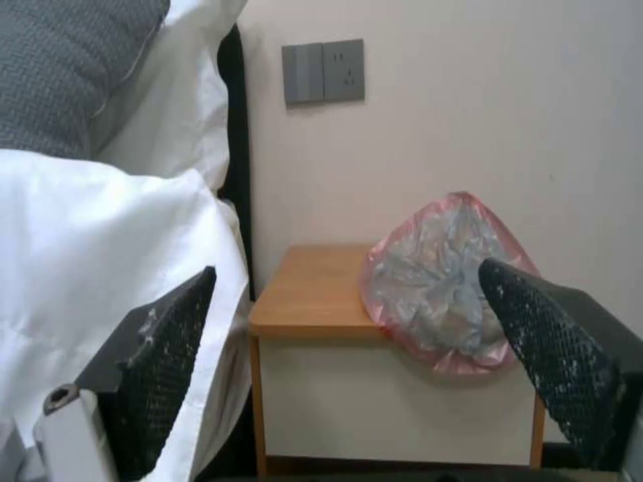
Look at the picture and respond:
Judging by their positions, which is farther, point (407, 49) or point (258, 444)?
point (407, 49)

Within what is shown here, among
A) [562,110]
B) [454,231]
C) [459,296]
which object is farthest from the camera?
[562,110]

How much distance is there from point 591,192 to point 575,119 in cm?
12.6

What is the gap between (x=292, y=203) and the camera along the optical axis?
753 millimetres

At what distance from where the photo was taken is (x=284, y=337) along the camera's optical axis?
0.454 metres

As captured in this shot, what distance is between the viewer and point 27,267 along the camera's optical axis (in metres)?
0.144

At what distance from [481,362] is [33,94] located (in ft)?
1.924

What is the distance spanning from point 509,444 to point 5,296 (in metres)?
0.545

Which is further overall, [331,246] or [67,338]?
[331,246]

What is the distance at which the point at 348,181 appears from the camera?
73.2 cm

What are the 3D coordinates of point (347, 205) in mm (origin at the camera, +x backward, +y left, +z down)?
(-743, -57, -66)

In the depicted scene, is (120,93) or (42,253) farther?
(120,93)

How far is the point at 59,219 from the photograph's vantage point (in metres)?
0.152

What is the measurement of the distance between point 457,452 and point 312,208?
45.9 centimetres

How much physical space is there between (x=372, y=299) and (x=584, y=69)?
59.2cm

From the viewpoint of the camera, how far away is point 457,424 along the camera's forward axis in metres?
0.456

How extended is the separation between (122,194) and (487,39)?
72.2cm

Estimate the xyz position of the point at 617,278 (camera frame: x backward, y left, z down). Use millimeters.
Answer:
(-723, -660, 58)

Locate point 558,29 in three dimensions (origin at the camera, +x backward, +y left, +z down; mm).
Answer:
(-642, -471, -321)

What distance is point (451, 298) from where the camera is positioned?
0.438m

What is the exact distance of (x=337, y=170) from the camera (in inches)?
28.74

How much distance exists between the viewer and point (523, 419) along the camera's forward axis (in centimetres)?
44.5

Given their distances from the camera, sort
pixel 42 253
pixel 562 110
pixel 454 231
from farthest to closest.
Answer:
pixel 562 110 > pixel 454 231 > pixel 42 253
